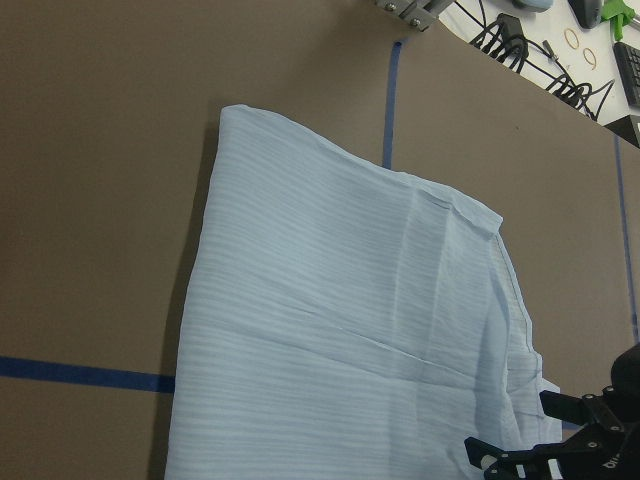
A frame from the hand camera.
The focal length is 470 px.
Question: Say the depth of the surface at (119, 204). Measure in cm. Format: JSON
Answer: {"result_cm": 29.5}

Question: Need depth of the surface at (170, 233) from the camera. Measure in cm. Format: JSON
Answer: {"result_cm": 30.8}

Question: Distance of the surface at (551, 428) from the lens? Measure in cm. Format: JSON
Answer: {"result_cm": 44.2}

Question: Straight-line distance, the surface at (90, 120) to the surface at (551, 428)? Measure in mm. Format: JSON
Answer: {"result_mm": 470}

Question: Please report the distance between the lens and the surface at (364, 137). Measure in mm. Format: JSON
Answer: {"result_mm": 416}

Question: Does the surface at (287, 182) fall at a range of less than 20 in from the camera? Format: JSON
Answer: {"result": true}

